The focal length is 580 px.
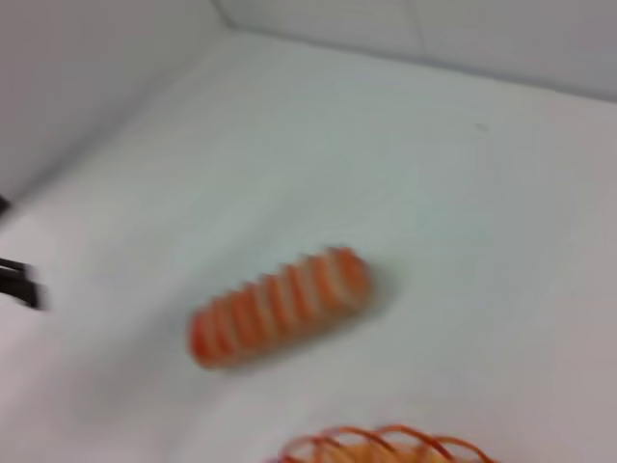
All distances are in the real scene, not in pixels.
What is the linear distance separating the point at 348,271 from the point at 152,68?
1.861ft

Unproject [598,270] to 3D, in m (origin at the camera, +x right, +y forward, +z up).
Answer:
(0.175, 0.365, -0.023)

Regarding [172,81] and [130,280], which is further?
[172,81]

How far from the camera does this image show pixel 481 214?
432 millimetres

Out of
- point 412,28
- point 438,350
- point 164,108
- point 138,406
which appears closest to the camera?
point 438,350

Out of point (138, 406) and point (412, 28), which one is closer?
point (138, 406)

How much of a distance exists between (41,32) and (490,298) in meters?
0.655

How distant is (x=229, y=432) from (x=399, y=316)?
0.145 m

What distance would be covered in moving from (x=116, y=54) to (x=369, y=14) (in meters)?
0.390

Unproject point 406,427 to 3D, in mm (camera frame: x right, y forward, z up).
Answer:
(55, 355, -118)

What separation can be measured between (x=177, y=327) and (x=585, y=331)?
0.321 metres

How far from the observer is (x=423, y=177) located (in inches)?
19.08

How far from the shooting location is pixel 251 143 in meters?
0.638

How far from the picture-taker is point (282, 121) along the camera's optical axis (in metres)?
0.637

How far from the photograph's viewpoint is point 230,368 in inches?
17.76

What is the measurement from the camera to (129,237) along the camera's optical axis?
0.627 meters

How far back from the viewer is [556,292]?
1.208ft

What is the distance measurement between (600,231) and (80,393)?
430 mm

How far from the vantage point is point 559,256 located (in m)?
0.383

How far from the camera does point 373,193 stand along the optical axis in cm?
50.0

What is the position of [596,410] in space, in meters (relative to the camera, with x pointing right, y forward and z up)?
(0.151, 0.317, -0.095)

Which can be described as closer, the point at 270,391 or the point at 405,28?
the point at 270,391

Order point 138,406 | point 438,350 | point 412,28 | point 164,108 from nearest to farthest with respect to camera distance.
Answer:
1. point 438,350
2. point 138,406
3. point 412,28
4. point 164,108
